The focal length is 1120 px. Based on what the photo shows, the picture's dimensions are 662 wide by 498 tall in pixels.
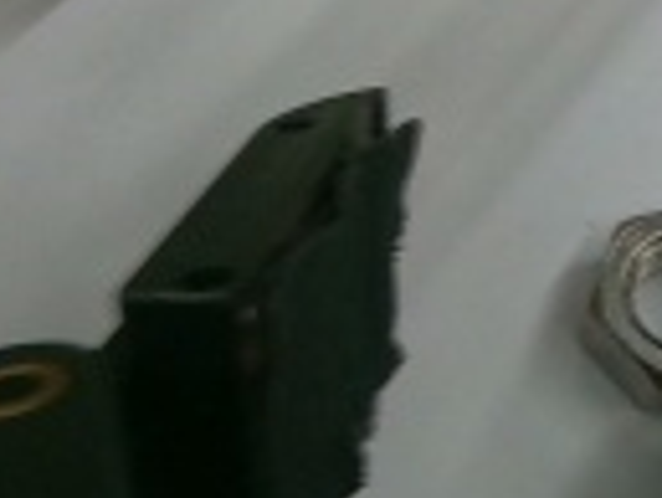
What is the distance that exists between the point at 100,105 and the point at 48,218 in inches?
0.65

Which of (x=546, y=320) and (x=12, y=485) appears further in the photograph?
(x=546, y=320)

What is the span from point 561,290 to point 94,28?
0.237 ft

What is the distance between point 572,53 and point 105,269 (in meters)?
0.07

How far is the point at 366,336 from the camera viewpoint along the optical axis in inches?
3.60

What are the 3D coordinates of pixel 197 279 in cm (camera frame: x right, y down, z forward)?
(-0.8, 0.2, 7.6)

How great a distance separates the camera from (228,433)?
0.07 metres

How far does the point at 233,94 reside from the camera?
15.3 cm

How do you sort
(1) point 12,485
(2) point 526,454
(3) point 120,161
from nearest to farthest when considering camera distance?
(1) point 12,485
(2) point 526,454
(3) point 120,161

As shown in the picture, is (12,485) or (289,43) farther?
(289,43)

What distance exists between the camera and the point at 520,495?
0.13m

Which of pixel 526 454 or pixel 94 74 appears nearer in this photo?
pixel 526 454

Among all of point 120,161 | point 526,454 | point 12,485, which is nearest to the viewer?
point 12,485

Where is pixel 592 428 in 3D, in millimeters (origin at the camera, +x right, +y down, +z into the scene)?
(31, 21, 131)

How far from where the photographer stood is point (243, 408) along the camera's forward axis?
74mm

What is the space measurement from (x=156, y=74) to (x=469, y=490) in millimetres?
68

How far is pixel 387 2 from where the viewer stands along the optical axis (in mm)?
157

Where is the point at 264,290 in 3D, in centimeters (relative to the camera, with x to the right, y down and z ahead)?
(-0.4, 0.2, 7.4)

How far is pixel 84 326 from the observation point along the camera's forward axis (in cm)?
14.3

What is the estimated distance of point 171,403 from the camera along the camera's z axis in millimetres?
75

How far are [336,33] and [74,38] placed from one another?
0.113 feet

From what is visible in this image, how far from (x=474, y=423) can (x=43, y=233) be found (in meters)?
0.06

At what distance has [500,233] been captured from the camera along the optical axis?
0.465ft
